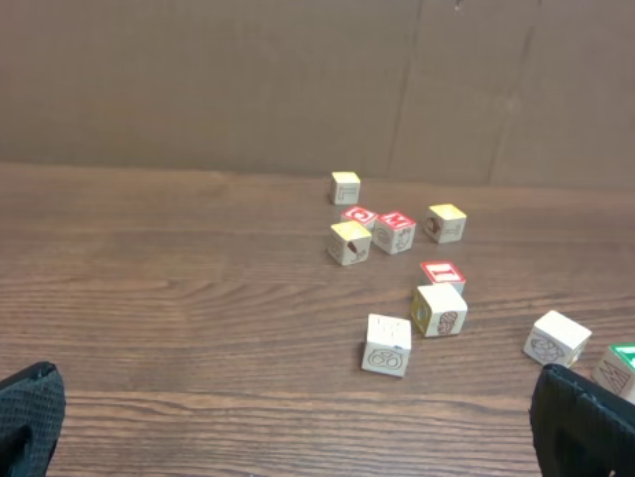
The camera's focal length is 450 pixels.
Question: To stop the red-bordered white cube at column 395, row 224 from being pushed sideways into the green-faced cube at column 634, row 373, which side of the red-bordered white cube at column 395, row 224 should a stopper go on, left or right, as the camera sees it?
Answer: right

Question: When the wrist drifts left in the image from above the green-faced cube at column 634, row 373, is it going toward or away from the red-bordered white cube at column 395, row 224?
Answer: toward

